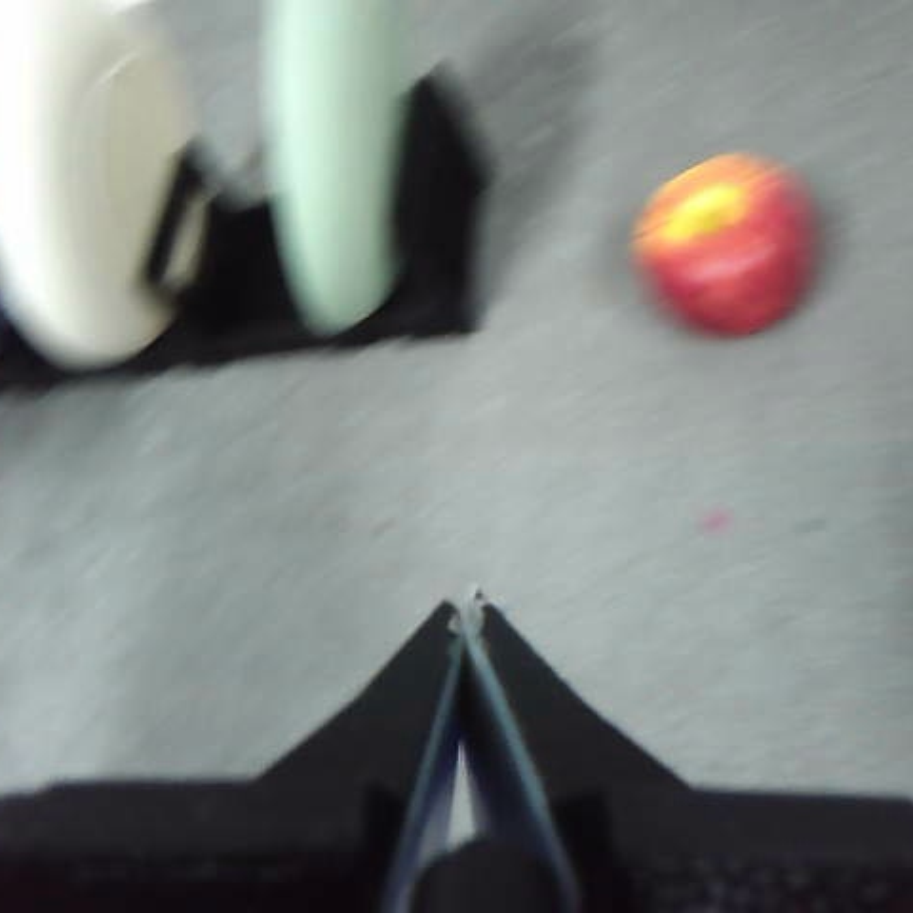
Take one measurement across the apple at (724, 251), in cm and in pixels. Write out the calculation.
Real span ~ 7.7 cm
Edge pixels: (724, 155), (724, 335)
Apparent span = 335 - 155 = 180 px
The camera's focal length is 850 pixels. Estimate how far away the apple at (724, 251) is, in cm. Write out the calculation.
Distance = focal length * real span / apparent span = 850 * 7.7 / 180 = 36.4 cm
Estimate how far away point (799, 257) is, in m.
0.362
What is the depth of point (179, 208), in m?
0.490
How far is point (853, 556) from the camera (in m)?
0.341
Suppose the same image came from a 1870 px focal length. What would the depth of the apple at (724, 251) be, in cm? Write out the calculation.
Distance = focal length * real span / apparent span = 1870 * 7.7 / 180 = 80.0 cm
